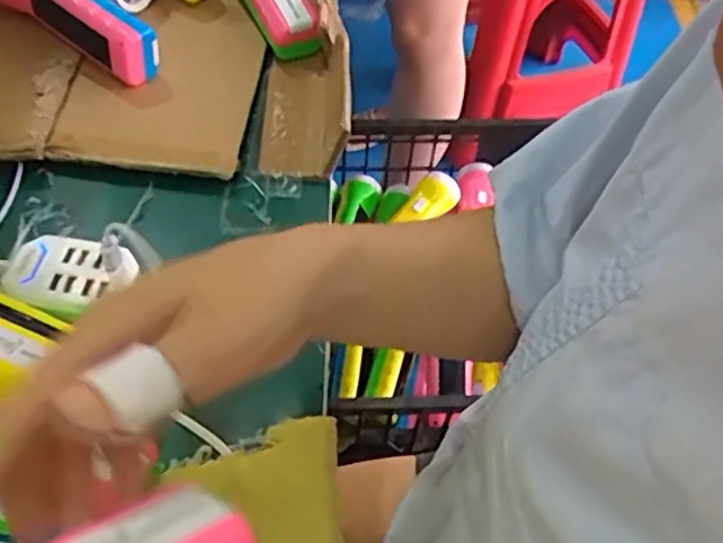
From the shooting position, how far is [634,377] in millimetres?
214

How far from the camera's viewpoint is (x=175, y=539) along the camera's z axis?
0.195 metres

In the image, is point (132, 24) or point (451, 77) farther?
point (451, 77)

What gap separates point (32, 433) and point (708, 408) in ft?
0.665

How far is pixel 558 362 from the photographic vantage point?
26.7cm

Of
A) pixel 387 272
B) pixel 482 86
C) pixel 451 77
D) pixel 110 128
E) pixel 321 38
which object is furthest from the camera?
pixel 482 86

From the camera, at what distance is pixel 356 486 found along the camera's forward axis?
1.650 ft

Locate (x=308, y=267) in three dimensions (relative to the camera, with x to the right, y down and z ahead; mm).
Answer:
(-21, -1, 265)

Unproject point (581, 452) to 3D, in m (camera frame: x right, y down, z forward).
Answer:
(0.069, 0.058, 0.225)

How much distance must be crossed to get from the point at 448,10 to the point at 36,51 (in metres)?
0.646

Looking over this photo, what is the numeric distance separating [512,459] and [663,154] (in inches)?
4.79

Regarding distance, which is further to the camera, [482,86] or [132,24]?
[482,86]

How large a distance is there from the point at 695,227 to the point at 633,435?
0.070 meters

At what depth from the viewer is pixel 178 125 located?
50.8cm

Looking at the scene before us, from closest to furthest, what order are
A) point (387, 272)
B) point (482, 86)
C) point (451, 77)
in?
point (387, 272) → point (451, 77) → point (482, 86)

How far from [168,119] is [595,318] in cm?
36.1

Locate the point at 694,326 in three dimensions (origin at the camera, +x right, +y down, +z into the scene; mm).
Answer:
(90, 15, 199)

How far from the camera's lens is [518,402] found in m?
0.275

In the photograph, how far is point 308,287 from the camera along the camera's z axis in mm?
260

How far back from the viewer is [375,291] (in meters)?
0.296

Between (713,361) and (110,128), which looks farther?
(110,128)

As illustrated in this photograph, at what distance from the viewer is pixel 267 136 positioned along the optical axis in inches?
20.32

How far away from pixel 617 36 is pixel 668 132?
1.371 metres
